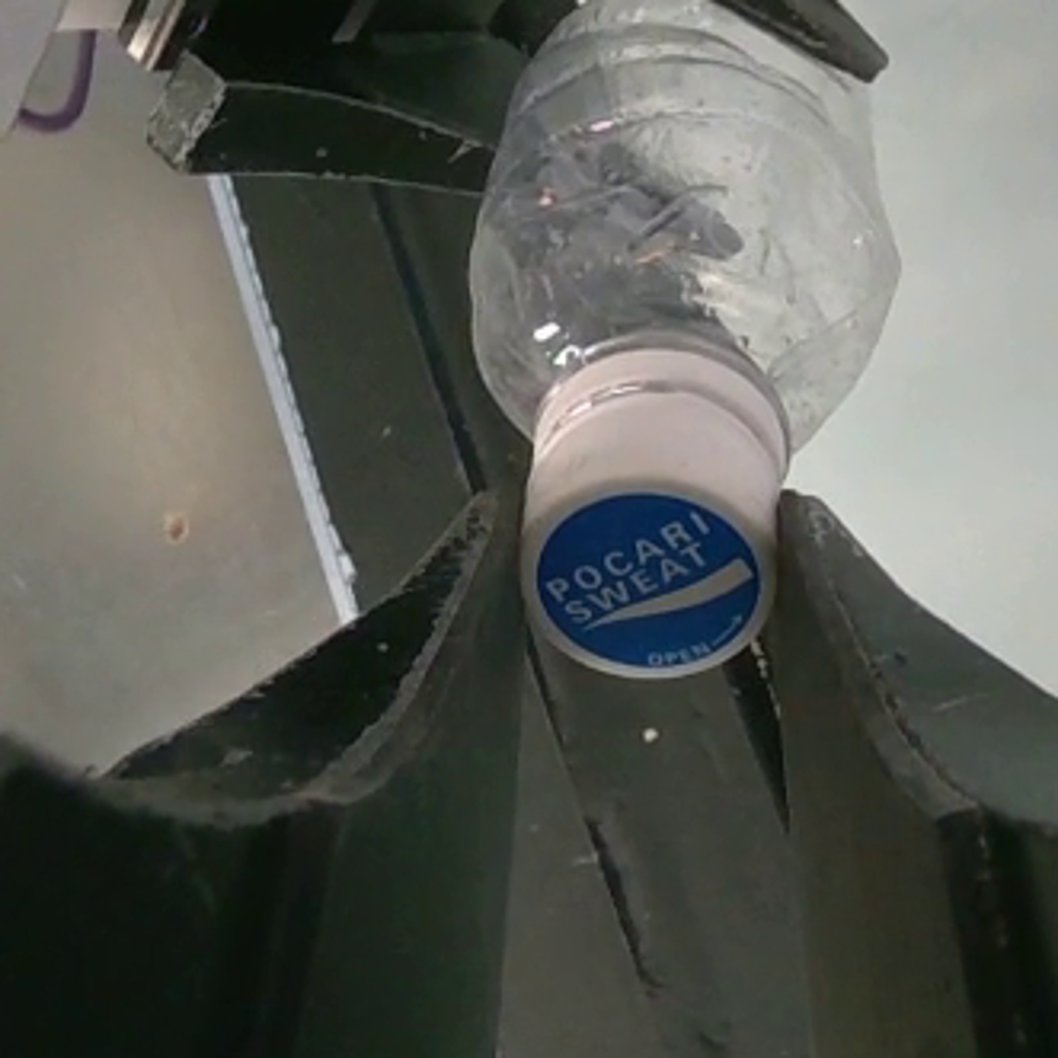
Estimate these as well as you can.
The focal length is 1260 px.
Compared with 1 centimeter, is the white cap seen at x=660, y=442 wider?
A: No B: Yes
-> B
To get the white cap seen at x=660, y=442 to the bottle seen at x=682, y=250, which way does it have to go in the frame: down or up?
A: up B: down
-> A
